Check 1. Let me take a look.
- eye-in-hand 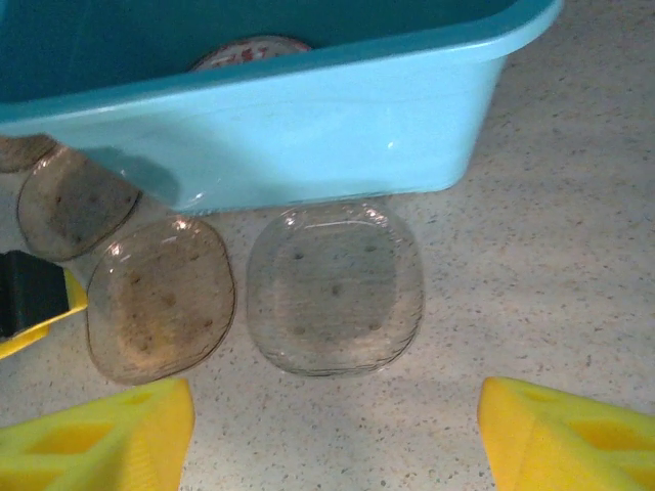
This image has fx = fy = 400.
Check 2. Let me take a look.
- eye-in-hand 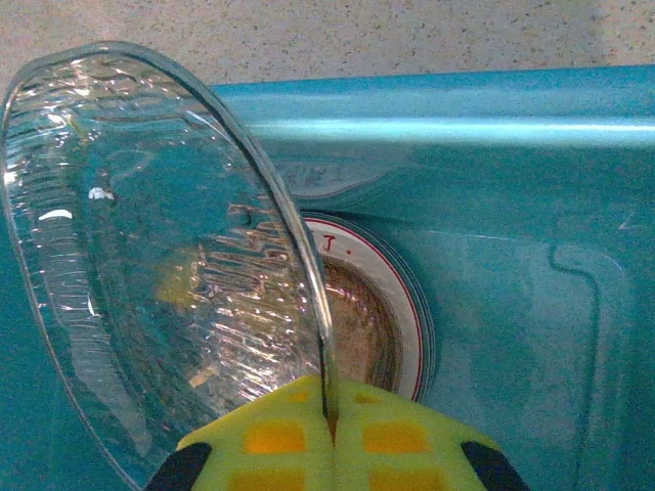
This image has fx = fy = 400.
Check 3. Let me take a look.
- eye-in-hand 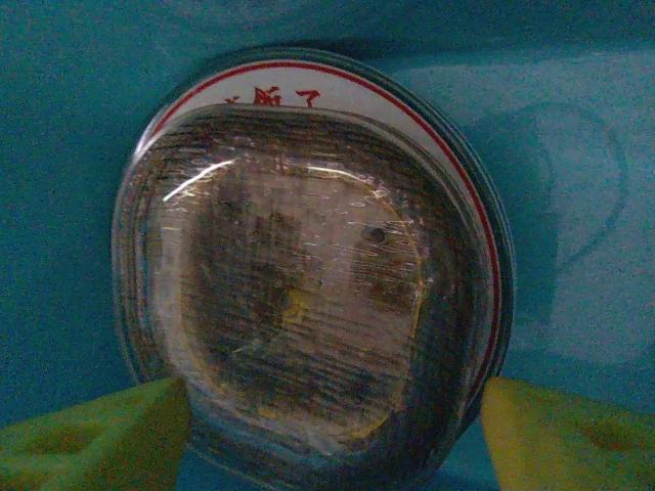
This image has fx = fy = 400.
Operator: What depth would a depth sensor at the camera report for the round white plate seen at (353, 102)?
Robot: 134 millimeters
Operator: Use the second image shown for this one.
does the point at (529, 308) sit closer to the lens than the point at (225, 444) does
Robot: no
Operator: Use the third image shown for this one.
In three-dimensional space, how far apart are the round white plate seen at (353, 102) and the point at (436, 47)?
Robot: 40 millimeters
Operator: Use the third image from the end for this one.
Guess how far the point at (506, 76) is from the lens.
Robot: 371 millimeters
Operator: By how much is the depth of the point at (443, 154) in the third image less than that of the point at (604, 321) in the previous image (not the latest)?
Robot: 112 millimeters
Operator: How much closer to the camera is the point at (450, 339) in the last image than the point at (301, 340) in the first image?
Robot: 201 millimeters
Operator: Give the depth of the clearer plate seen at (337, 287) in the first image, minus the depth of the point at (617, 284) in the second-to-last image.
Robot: 102 millimeters
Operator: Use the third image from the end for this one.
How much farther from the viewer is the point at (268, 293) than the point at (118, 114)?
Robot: 137 millimeters
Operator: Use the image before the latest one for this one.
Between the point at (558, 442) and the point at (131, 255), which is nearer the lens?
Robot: the point at (131, 255)
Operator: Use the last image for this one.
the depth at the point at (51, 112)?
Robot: 154 millimeters
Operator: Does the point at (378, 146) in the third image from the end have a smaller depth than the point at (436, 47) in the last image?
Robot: no
